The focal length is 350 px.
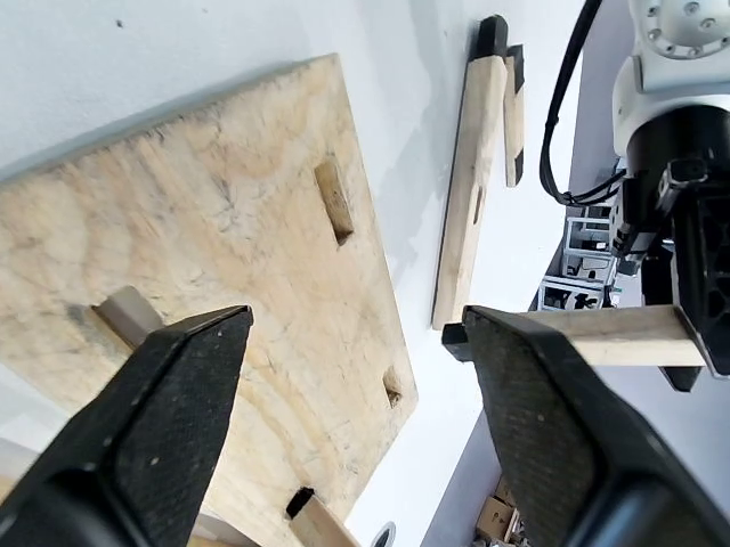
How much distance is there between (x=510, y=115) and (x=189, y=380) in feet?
1.181

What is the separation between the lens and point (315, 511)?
18.8 centimetres

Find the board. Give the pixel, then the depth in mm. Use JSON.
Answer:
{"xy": [229, 262], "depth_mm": 113}

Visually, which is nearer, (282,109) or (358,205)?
(282,109)

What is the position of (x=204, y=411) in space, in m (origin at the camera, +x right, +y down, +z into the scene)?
(-0.034, 0.026, 0.077)

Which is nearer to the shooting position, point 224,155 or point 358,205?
point 224,155

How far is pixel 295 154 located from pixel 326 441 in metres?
0.149

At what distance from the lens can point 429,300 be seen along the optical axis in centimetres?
30.8

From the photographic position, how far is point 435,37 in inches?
8.86

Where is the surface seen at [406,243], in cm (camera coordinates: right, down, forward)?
(3.4, -3.9, 25.4)

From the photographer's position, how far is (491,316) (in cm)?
8.5

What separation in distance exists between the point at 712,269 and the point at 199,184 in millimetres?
186

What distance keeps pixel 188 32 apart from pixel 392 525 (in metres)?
0.418

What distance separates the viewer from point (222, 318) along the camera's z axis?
0.085m

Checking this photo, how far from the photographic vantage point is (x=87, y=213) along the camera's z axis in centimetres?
8.4

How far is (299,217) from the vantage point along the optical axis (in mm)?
131

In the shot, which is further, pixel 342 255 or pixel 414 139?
pixel 414 139

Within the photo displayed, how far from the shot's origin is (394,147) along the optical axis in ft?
0.707
